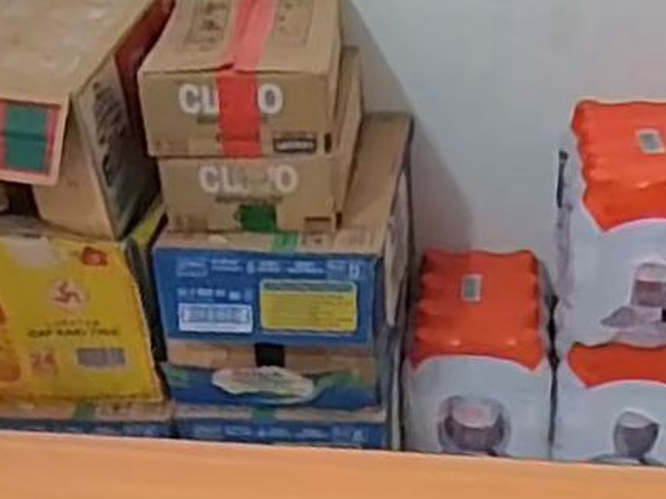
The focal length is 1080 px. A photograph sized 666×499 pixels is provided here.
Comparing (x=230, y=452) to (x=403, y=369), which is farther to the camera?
(x=403, y=369)

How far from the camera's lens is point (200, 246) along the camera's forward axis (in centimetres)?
131.4

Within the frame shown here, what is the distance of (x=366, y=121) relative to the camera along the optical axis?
5.052 ft

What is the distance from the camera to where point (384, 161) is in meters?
1.46

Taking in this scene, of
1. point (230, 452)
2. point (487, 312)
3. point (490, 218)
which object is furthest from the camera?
point (490, 218)

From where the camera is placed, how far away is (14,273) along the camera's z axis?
4.322 feet

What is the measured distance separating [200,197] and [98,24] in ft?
0.83

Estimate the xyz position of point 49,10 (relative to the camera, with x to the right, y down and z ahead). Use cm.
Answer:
(-36.7, -30.8, 140.7)

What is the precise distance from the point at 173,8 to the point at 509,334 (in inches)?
24.97

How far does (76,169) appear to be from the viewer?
1.26 m

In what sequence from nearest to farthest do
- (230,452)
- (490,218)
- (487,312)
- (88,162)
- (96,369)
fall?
(230,452), (88,162), (96,369), (487,312), (490,218)

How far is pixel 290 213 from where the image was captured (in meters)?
1.28

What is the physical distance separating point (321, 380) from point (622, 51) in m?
0.68

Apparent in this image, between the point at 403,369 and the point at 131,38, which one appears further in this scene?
the point at 403,369

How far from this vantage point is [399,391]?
1.49 meters

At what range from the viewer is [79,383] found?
54.72 inches

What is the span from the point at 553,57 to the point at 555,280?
0.34 metres

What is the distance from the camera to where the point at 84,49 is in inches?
49.38

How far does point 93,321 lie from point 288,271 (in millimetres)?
271

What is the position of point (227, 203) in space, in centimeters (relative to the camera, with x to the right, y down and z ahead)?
(-12.6, -5.4, 129.2)

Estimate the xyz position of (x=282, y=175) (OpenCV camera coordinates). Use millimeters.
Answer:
(-59, -86, 1265)

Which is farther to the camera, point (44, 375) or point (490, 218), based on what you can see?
point (490, 218)

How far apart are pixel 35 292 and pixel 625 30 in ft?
2.95
